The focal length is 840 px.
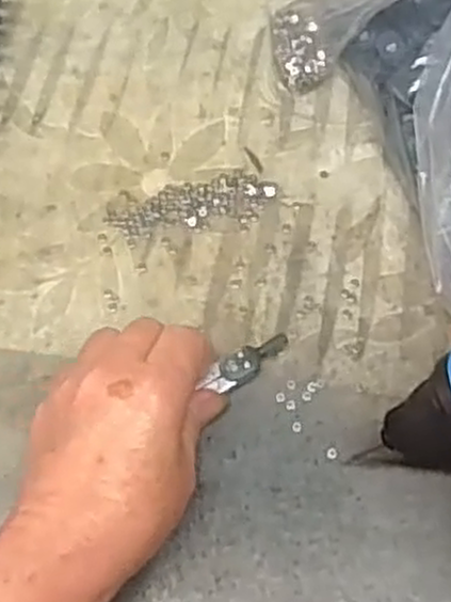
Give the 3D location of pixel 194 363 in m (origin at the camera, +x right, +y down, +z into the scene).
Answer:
(-0.013, 0.025, 0.352)

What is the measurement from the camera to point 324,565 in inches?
14.64

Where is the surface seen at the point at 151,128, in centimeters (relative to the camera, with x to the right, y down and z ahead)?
(-4.1, -9.5, 45.7)

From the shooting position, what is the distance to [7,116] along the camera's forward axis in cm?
45.8

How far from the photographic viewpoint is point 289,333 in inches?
16.26

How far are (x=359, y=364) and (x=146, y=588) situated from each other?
0.136 metres

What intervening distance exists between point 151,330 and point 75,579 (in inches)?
4.12

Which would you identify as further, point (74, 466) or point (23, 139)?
point (23, 139)

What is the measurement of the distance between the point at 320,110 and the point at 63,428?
22.9cm

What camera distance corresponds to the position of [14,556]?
31.1 centimetres

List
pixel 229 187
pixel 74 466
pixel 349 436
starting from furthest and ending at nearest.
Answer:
pixel 229 187 → pixel 349 436 → pixel 74 466

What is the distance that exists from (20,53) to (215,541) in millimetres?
287

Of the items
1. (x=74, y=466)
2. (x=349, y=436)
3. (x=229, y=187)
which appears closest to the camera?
(x=74, y=466)

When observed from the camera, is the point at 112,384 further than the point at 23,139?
No

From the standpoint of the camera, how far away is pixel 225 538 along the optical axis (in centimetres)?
37.6

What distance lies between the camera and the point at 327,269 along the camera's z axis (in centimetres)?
42.5

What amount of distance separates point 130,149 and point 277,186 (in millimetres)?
82

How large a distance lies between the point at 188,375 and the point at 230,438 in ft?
0.193

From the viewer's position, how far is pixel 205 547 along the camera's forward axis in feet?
1.231

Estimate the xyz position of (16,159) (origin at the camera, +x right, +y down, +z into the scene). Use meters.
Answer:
(-0.112, -0.076, 0.449)

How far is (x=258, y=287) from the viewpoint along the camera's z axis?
0.422 meters

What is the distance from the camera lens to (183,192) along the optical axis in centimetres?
44.1
